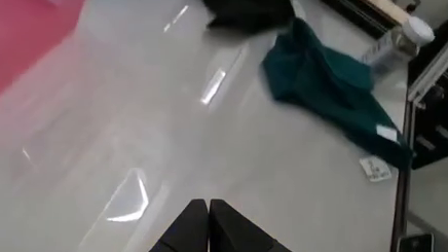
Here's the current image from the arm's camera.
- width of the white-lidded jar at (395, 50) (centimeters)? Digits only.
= 5.5
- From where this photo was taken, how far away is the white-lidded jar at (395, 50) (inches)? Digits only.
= 20.5
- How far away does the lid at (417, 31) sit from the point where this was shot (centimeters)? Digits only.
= 50.7
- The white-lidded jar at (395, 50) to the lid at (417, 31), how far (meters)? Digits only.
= 0.039
